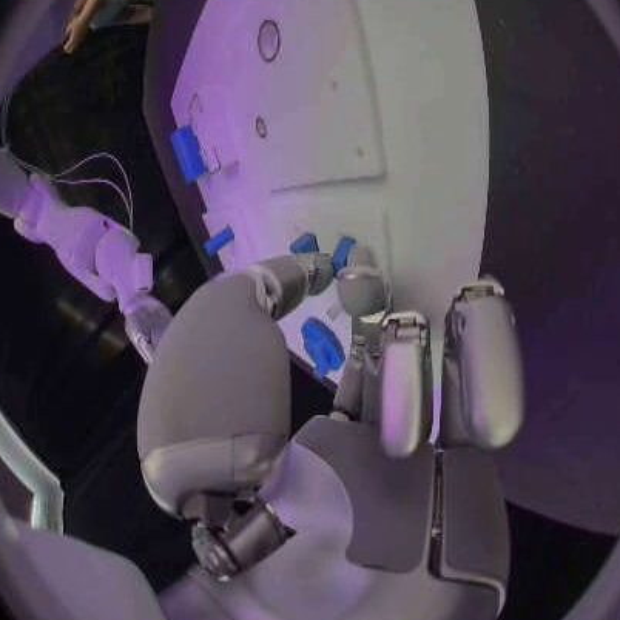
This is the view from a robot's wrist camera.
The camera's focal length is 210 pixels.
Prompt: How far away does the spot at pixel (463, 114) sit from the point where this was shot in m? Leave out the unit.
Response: 0.057

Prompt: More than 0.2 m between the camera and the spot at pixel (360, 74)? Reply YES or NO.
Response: NO.

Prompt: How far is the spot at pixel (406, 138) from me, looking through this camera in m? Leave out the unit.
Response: 0.079

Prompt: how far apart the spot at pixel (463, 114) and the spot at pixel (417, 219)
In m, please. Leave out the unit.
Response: 0.049

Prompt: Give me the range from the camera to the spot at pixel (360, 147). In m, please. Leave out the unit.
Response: 0.091

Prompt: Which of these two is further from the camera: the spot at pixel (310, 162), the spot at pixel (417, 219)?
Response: spot at pixel (310, 162)

